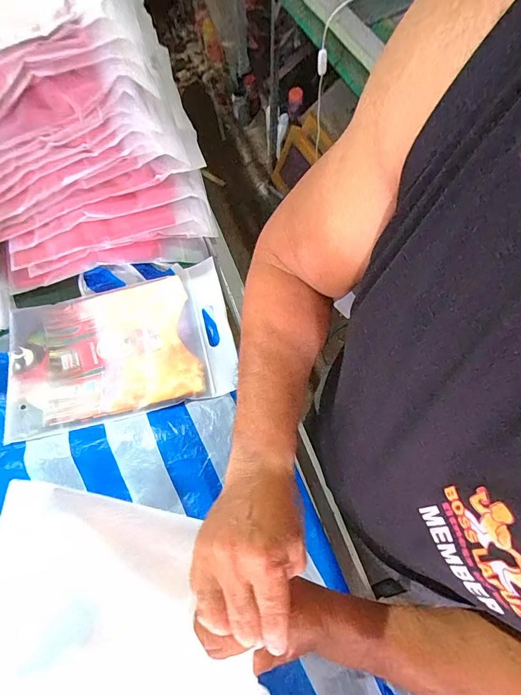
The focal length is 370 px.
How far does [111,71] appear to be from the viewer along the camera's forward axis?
467 millimetres

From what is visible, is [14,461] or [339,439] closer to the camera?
[339,439]

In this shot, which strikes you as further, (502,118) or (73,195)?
(73,195)

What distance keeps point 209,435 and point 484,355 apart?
0.379 m

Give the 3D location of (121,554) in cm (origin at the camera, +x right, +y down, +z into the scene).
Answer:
(-13.4, 20.0, 32.1)

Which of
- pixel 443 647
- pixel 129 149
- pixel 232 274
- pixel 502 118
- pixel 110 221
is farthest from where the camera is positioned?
pixel 232 274

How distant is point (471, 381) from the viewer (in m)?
0.208

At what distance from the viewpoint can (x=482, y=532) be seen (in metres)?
0.227

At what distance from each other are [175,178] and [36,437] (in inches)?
17.74

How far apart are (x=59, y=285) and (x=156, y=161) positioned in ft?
0.889

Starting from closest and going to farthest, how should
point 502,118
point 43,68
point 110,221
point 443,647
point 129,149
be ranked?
point 502,118, point 443,647, point 43,68, point 129,149, point 110,221

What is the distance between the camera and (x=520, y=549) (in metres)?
0.205

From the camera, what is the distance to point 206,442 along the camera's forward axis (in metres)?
0.498

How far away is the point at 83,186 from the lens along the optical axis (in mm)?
569

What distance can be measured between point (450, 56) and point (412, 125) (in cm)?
2.9

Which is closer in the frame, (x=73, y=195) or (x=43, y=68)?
(x=43, y=68)

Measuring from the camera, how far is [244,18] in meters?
1.915

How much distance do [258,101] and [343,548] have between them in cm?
274.6

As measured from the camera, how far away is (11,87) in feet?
1.491

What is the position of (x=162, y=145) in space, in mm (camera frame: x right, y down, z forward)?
(-149, -286, 562)

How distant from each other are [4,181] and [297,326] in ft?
1.601

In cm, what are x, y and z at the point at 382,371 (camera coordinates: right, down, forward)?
(8.1, 2.0, 26.1)

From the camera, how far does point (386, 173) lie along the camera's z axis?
9.78 inches
